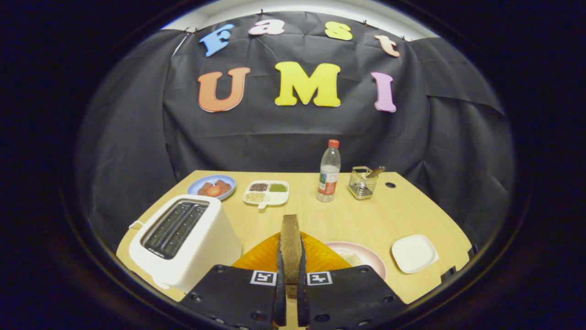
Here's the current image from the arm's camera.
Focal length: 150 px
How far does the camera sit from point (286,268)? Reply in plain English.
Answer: Maybe 7.1 centimeters.
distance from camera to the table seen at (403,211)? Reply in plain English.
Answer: Depth: 40.9 centimeters.
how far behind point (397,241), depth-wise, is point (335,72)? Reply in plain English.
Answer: About 36.4 centimeters.
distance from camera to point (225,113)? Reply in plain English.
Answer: Estimated at 67.5 centimeters.
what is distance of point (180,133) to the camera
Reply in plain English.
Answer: That's 66.0 centimeters.
